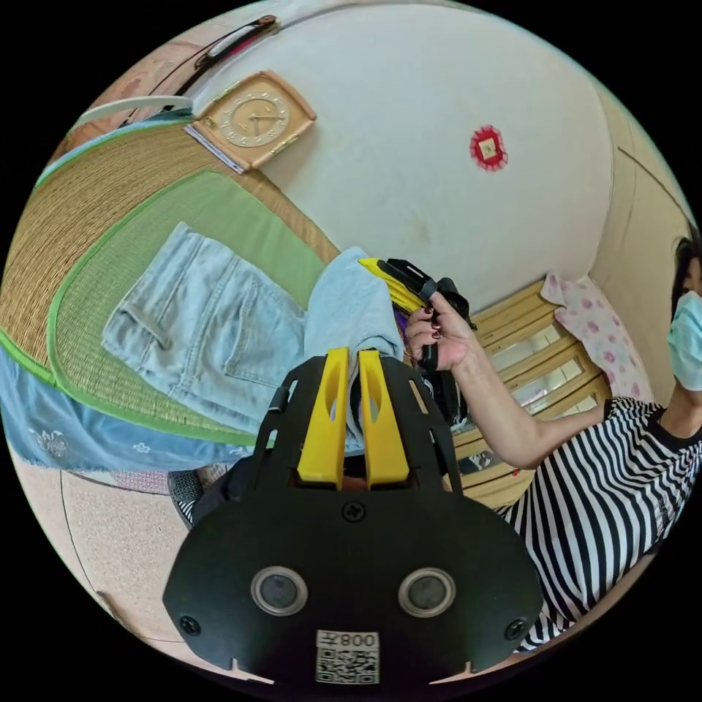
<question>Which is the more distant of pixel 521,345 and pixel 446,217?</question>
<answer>pixel 521,345</answer>
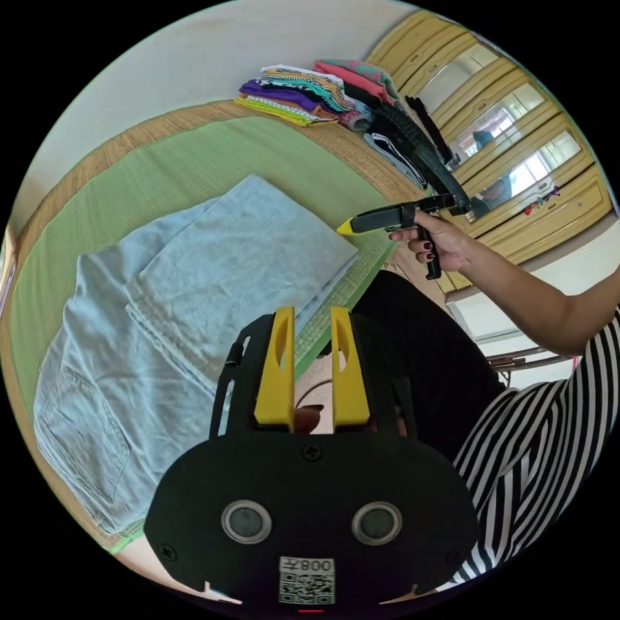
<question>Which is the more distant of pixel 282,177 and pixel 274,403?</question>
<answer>pixel 282,177</answer>
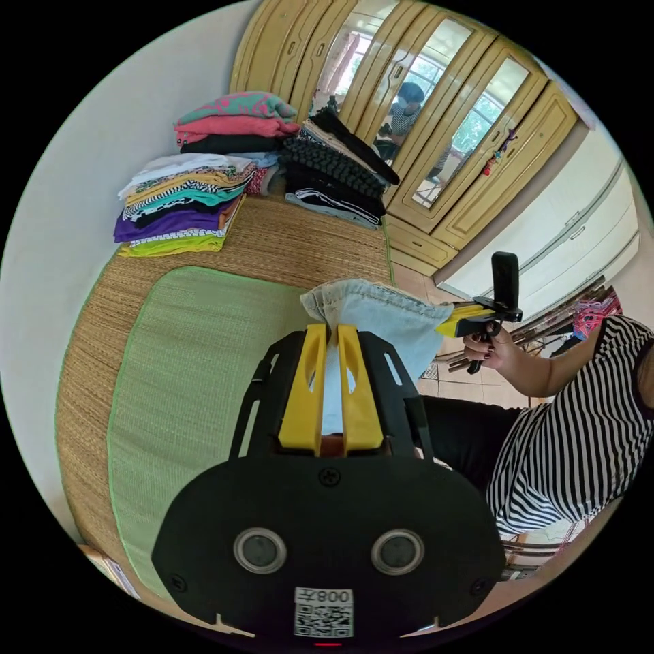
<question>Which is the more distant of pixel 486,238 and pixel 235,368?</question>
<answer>pixel 486,238</answer>
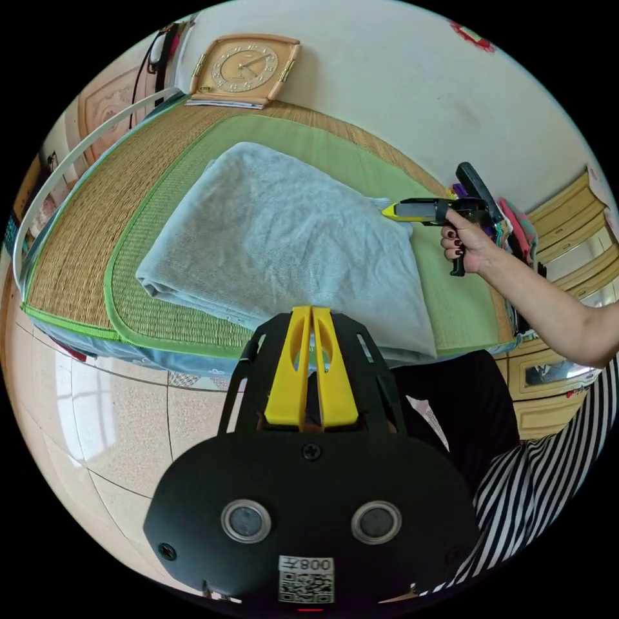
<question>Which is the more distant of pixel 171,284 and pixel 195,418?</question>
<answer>pixel 195,418</answer>
